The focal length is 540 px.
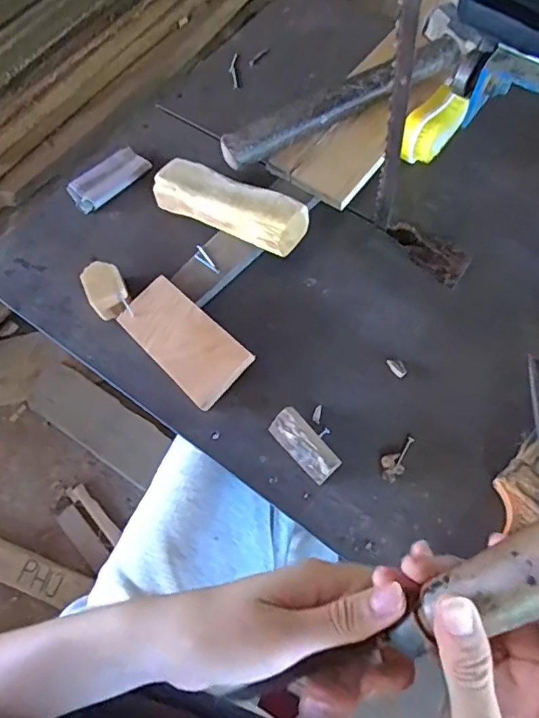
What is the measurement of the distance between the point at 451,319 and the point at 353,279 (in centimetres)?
11.1

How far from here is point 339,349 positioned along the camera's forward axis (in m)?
0.554

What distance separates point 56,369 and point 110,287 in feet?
2.706

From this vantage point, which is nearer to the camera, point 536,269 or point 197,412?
point 197,412

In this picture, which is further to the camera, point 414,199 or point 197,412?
point 414,199

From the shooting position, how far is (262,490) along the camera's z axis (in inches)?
19.88

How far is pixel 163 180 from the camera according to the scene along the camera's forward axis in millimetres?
601

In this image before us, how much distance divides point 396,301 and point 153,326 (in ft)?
0.838

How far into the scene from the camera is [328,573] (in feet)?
0.889

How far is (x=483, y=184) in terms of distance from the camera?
650mm

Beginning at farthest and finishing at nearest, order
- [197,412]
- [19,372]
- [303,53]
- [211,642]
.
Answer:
[19,372] > [303,53] > [197,412] > [211,642]

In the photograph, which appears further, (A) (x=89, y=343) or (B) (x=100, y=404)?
(B) (x=100, y=404)

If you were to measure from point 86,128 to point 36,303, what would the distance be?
37.55 inches

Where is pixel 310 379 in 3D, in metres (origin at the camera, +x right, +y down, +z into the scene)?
(0.041, 0.020, 0.540)

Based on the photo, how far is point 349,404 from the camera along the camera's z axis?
53.0 cm

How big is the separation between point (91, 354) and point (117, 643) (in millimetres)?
351

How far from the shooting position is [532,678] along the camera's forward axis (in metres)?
0.237

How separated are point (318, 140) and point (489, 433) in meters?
0.379

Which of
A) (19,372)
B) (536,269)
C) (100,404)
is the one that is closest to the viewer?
(536,269)

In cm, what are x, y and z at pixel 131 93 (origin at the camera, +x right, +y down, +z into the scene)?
(-35.3, -67.6, 137.9)

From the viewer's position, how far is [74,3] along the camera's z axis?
1.354 m

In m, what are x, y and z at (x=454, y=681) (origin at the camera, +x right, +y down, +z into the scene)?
(0.074, 0.128, 0.215)

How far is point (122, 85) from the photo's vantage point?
138.7cm
